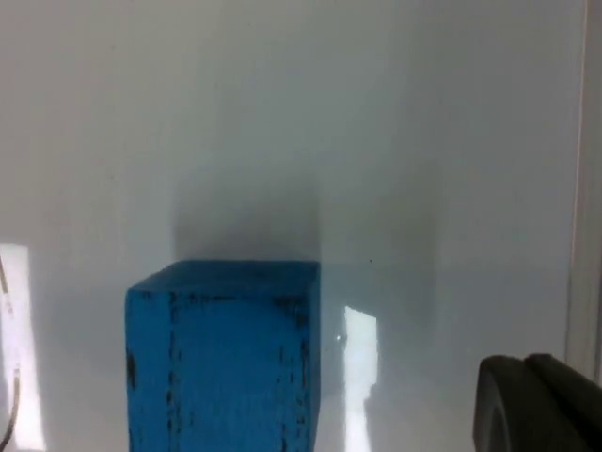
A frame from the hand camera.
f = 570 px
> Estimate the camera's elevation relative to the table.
0.186 m
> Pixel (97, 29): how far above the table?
0.000 m
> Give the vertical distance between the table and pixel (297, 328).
0.051 m
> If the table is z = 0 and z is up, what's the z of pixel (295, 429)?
0.051 m
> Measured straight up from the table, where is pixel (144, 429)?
0.051 m
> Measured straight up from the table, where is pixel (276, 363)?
0.052 m
